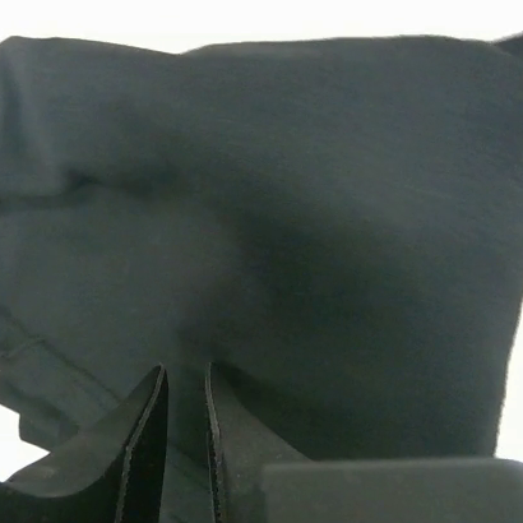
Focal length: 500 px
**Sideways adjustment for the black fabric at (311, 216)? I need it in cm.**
Right: 3.5 cm.

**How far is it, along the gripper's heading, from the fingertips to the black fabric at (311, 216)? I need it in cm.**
2.7 cm.

